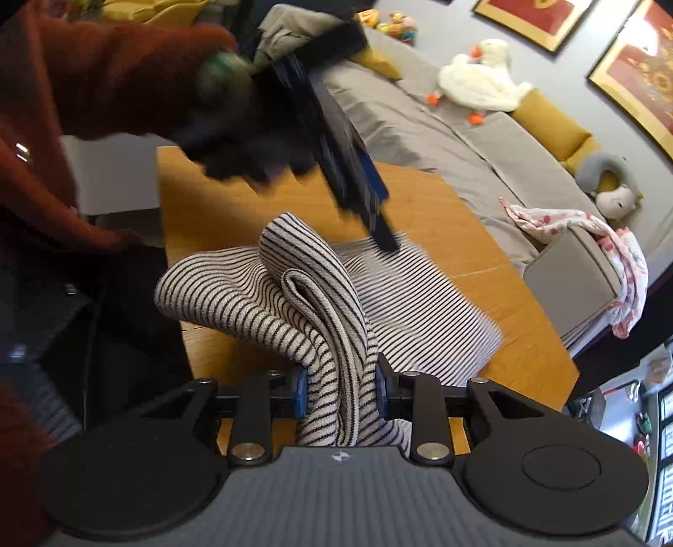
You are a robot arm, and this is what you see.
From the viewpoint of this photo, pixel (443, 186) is 65.2 cm away.
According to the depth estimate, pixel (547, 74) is 117.7 cm from the camera.
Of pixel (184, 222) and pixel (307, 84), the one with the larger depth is pixel (184, 222).
